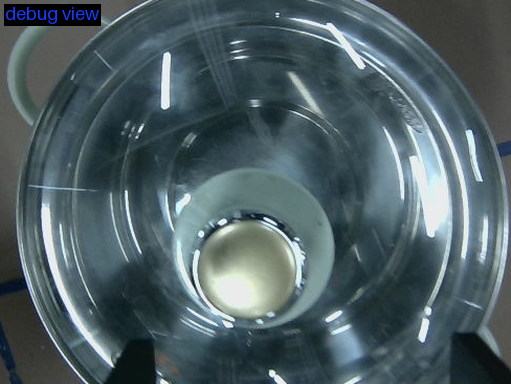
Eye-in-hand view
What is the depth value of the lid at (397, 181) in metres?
0.287 m
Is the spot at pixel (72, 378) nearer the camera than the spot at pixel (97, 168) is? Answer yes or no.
no
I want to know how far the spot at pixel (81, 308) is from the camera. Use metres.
0.265 m
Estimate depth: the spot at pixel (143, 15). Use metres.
0.231 m
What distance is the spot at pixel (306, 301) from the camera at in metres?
0.203 m
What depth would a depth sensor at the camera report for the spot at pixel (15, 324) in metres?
0.408 m
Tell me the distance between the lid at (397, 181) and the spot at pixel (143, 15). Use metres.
0.169 m
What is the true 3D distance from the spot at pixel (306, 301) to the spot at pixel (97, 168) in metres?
0.147 m
